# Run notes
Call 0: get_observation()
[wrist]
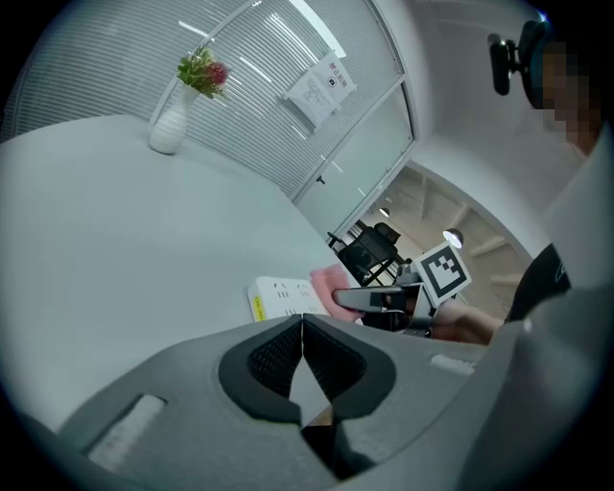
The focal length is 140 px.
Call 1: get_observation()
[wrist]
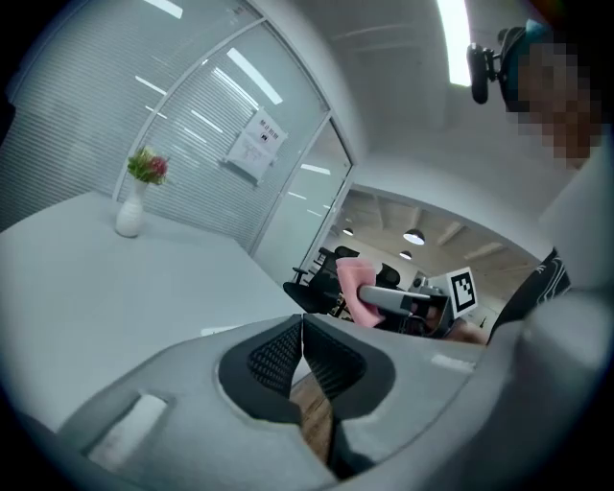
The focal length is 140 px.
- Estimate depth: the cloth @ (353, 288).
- ~20.1 centimeters
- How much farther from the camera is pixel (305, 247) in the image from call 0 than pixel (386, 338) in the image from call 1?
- 36.5 centimeters
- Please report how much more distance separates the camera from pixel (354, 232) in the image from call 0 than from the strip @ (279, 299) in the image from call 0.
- ~214.5 centimeters
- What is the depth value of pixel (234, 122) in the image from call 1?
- ~75.1 centimeters
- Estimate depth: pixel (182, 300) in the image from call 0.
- ~11.3 centimeters
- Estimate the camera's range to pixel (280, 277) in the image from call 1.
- ~190.8 centimeters
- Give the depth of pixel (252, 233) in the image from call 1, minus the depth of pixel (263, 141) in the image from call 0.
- 49.3 centimeters
